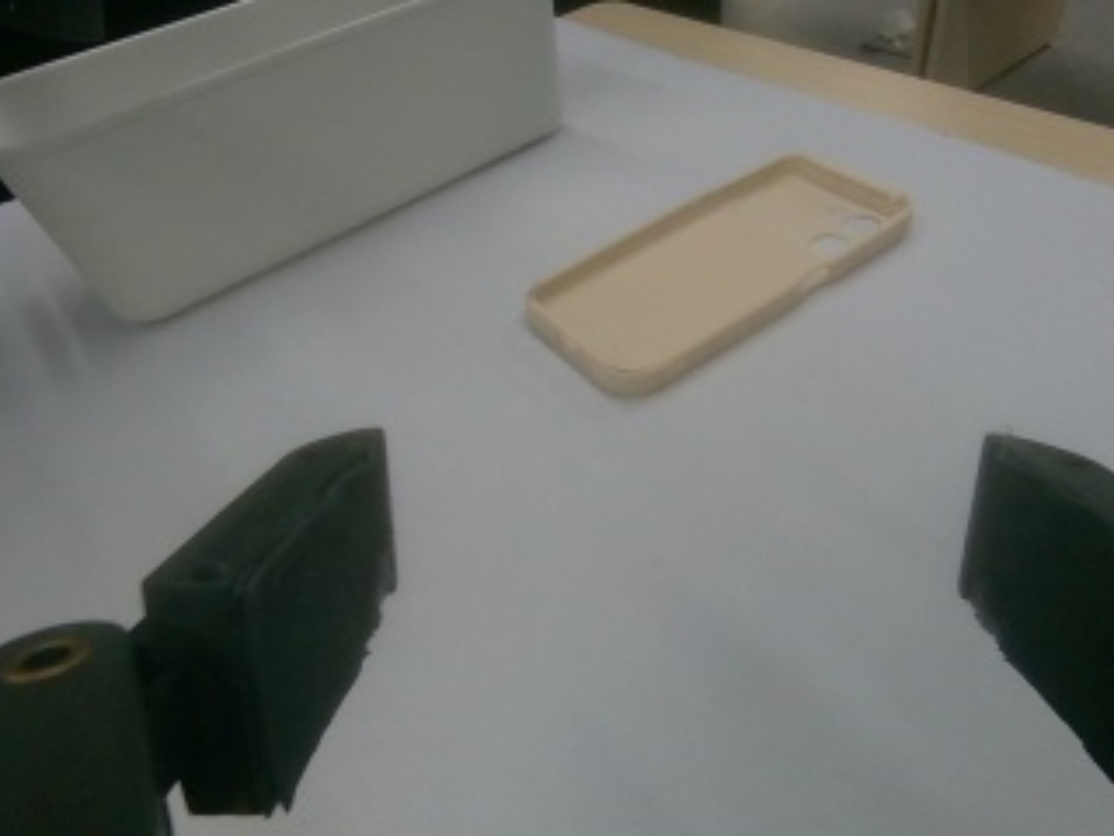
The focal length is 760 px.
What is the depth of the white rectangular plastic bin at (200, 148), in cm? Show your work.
Physical size ≈ 25.6 cm
Opposite edges: (32, 213), (553, 46)
Size in the image = √((553 − 32)² + (213 − 46)²) = 547 px
Distance = focal length × physical size ÷ size in the image = 760 × 25.6 ÷ 547 = 35.6 cm
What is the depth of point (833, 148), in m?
0.40
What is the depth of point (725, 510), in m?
0.25
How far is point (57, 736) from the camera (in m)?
0.05
